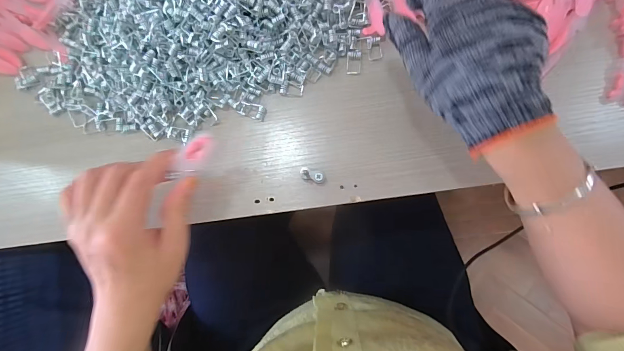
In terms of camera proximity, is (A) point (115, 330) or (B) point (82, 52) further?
(B) point (82, 52)

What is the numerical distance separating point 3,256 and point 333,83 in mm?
1077

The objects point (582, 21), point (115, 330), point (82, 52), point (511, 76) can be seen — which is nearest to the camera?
point (511, 76)

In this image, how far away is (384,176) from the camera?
0.311 meters

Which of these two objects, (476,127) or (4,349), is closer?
(476,127)

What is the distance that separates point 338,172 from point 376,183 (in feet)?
0.127

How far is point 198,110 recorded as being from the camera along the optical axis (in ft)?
1.057

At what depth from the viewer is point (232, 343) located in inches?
18.93

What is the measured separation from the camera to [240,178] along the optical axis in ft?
1.060

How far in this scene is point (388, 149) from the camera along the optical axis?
12.40 inches

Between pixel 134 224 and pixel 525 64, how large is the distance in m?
0.291

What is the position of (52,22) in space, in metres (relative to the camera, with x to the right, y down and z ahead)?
(-0.272, -0.160, 0.339)

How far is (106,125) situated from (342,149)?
24.3cm

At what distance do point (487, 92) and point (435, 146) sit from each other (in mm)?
100

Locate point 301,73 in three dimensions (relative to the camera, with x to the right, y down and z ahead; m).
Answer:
(-0.010, -0.102, 0.323)

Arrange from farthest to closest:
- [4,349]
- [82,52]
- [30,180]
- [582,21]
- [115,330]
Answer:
[4,349]
[30,180]
[82,52]
[582,21]
[115,330]

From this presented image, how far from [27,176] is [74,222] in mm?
187

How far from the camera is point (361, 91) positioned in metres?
0.325

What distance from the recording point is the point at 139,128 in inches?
12.94

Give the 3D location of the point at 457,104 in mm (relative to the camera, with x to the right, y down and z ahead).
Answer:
(101, -49, 225)

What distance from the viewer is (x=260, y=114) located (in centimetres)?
32.2

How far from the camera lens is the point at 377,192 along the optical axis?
0.309 m

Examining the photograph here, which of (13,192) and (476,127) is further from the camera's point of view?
(13,192)
